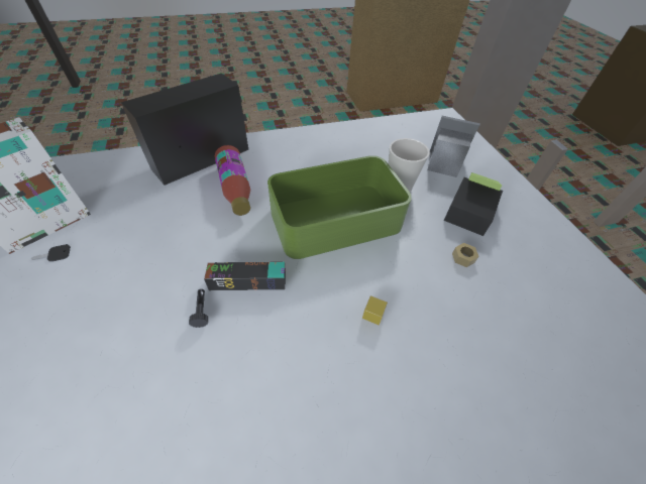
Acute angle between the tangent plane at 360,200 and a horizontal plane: 0 deg
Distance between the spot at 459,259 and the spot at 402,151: 22.4 cm
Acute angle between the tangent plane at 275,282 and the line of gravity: 2 deg
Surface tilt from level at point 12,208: 90 deg
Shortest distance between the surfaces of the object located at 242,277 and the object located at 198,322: 0.6 cm
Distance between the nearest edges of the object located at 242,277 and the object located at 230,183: 11.0 cm
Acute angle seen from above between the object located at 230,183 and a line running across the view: 71 deg
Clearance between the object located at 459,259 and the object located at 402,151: 14.2 cm
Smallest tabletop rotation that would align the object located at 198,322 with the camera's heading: 12 deg
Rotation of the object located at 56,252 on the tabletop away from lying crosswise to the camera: 19 deg
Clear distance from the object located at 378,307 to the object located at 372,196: 10.6 cm
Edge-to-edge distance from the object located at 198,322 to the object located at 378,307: 20.5 cm
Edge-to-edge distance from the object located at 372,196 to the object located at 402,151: 0.9 cm
